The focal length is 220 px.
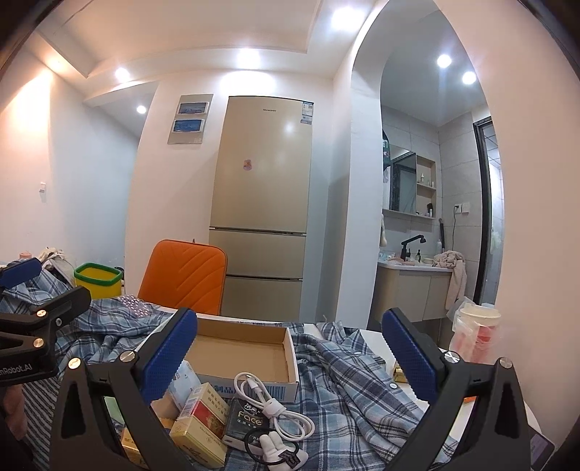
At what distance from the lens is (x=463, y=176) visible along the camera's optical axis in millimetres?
1516

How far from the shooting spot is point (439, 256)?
5.043 feet

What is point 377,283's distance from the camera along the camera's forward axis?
145.6 cm

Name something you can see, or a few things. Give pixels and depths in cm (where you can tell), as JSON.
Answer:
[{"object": "white cable", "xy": [268, 402]}, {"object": "black box", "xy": [247, 420], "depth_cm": 17.9}, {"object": "open cardboard tray", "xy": [239, 351], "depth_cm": 37.7}, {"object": "bagged cup", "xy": [479, 333]}, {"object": "white plush bunny", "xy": [276, 446]}]

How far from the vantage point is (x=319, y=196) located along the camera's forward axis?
172.0 cm

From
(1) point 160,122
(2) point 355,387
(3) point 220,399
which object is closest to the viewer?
(3) point 220,399

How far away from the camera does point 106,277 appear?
1.471 feet

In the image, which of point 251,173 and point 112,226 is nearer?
point 251,173

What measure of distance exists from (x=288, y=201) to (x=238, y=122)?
55.6cm

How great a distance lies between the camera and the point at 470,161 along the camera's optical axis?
1412 mm

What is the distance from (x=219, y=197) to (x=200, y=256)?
0.584 m

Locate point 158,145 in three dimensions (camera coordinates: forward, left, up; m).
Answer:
(1.527, 1.126, 0.844)

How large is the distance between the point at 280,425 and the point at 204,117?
6.547 feet

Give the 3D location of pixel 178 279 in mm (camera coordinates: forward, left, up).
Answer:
(634, 350, -111)

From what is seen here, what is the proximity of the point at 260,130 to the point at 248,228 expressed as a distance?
56.3 centimetres

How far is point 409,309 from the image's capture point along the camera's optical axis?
137.5 cm

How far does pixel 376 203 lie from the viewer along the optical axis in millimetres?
1307

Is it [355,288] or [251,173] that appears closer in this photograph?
[251,173]
